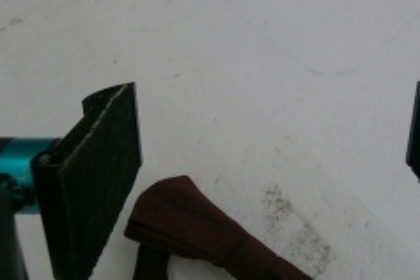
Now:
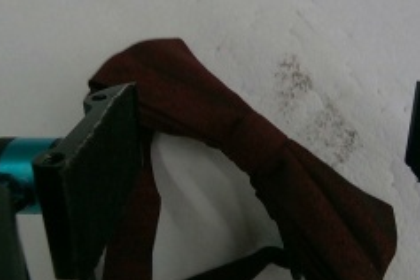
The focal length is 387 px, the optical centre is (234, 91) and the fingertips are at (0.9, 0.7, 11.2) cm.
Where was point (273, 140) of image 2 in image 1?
[266, 258]
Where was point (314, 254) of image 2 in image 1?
out of view
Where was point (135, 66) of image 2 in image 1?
[159, 204]
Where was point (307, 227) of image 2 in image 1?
out of view
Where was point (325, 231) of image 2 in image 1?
out of view
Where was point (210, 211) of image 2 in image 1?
out of view
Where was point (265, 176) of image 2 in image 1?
out of view
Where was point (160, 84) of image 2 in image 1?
[179, 218]
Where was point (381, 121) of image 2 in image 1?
[349, 236]
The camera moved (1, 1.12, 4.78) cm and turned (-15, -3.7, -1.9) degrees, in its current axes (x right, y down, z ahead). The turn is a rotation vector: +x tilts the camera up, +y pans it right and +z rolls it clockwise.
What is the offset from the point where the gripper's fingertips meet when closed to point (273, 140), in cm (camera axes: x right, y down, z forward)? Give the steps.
Match in image 1: (266, 258)
Lens distortion: small
Corrected for the turn = (266, 258) rotated by (15, 3.7, 1.9) degrees = (285, 150)
Parallax in x = 285 - 273 = 12 px
Pixels from centre = 285 - 234 = 51 px
Depth = (focal length · move right - pixels from centre · move ahead) / parallax = (387 · 1 - 51 · 4.78) / 12 = (387 - 243.78) / 12 = 143.22 / 12 = 11.9 cm
Right of the camera = (x - centre x) · depth / focal length = (273 - 234) · 11.9 / 387 = 1.2 cm
Down from the camera = (y - centre y) · depth / focal length = (140 - 91) · 11.9 / 387 = 1.5 cm
Offset = (right, down, depth) - fingertips = (1.2, 1.5, 11.9) - (0.9, 0.7, 11.2) = (0.3, 0.8, 0.7) cm
Between the fingers? maybe
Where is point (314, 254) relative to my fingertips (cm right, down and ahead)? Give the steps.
Match in image 1: out of view, so can't triangulate
Estimated depth ≈ 10.3 cm
Right of the camera = (x - centre x) · depth / focal length = (314 - 234) · 10.3 / 387 = 2.1 cm
Down from the camera = (y - centre y) · depth / focal length = (254 - 91) · 10.3 / 387 = 4.3 cm
Offset = (right, down, depth) - fingertips = (2.1, 4.3, 10.3) - (0.9, 0.7, 11.2) = (1.2, 3.6, -0.9) cm
Between the fingers? no
